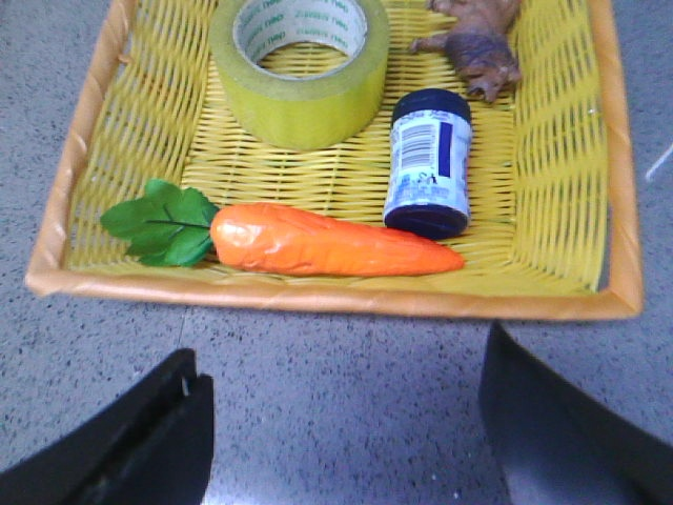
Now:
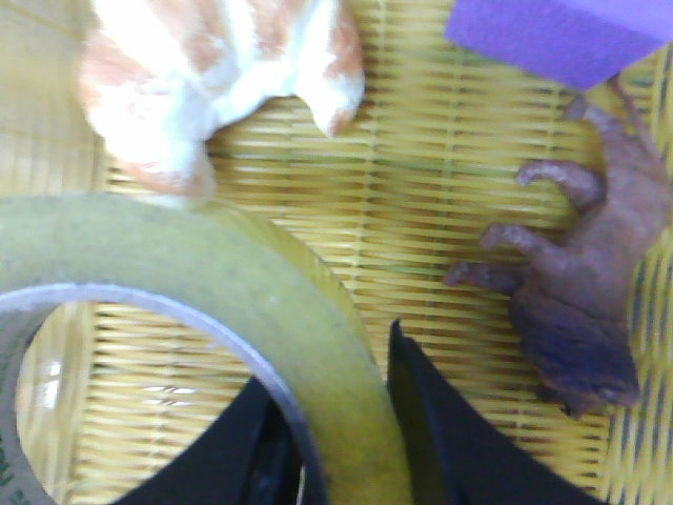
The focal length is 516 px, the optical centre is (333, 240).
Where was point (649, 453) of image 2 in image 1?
[533, 110]
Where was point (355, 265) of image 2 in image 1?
hidden
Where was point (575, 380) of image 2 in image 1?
[481, 61]
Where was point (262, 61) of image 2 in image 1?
out of view
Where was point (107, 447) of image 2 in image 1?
[212, 141]
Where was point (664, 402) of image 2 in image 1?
[535, 80]
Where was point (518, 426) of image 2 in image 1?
hidden
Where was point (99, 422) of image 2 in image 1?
[207, 129]
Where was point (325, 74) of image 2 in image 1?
out of view
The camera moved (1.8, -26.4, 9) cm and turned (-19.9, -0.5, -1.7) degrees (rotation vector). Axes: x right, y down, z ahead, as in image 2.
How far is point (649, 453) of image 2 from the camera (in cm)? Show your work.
In image 1: (533, 110)
Lens distortion: small
With the camera's turn undone = (533, 110) rotated by (19.9, 0.5, 1.7) degrees = (580, -102)
Shift in y = -102 − 453 = -555 px
Pixels from centre = -102 − 240 = -342 px
Depth = (focal length × move down − pixels from centre × move ahead) ÷ shift = (516 × (-26.4) − (-342) × 9) ÷ (-555) = (-13622.4 − (-3078)) ÷ (-555) = -10544.4 ÷ (-555) = 19.0 cm
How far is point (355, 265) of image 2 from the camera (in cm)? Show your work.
In image 1: hidden, so can't triangulate
Estimated depth ≈ 21.2 cm
